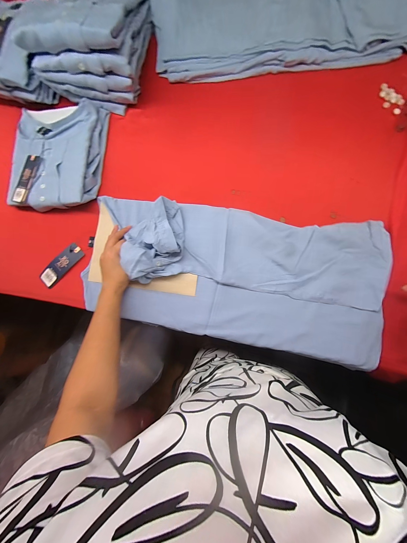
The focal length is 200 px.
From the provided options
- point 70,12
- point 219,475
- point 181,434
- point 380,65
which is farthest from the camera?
point 380,65

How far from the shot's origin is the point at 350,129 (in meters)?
0.434

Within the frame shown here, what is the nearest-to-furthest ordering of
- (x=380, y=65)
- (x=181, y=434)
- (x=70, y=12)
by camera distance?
(x=181, y=434) → (x=70, y=12) → (x=380, y=65)

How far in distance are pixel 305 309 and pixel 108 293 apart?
1.292 feet

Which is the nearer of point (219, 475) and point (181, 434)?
point (219, 475)

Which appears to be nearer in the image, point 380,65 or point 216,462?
point 216,462

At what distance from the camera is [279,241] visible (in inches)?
15.62

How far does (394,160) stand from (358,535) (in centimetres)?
56.4

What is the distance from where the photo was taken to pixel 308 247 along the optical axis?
389 mm

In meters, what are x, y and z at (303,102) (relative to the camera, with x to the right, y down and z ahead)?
(0.229, -0.388, 0.451)

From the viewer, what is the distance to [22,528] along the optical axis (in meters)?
0.152

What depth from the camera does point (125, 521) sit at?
0.141m

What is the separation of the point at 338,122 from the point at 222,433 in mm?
621

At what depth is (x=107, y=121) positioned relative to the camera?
0.496 meters

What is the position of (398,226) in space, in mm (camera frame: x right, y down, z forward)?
(378, -87, 381)

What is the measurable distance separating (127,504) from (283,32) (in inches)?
30.57

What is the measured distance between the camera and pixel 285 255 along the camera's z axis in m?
0.398

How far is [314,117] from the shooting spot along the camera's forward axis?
1.479 feet

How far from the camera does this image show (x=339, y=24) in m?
0.426

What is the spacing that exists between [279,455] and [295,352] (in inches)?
9.33

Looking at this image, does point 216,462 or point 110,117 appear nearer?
point 216,462

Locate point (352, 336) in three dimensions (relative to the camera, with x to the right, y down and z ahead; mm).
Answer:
(286, 125, 377)

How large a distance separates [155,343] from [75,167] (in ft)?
2.769
